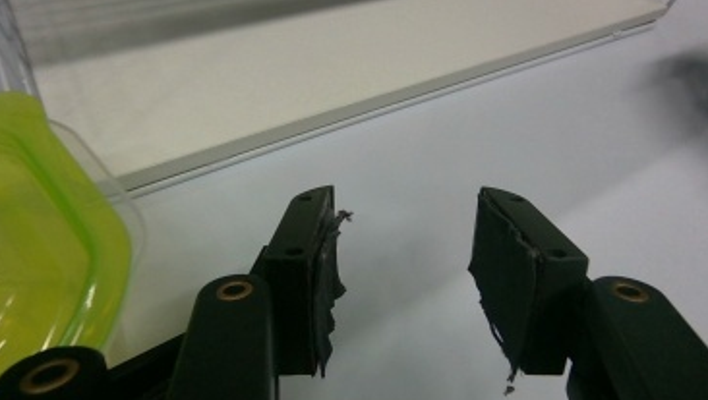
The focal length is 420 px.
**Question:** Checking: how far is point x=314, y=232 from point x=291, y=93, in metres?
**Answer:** Somewhere around 0.125 metres.

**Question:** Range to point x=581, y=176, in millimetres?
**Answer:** 208 millimetres or so.

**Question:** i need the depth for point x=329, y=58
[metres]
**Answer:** 0.213 metres from the camera.

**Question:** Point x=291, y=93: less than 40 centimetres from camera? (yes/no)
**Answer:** yes

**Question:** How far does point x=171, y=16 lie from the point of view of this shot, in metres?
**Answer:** It's 0.215 metres away.

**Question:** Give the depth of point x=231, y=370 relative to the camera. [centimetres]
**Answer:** The depth is 5.4 centimetres.

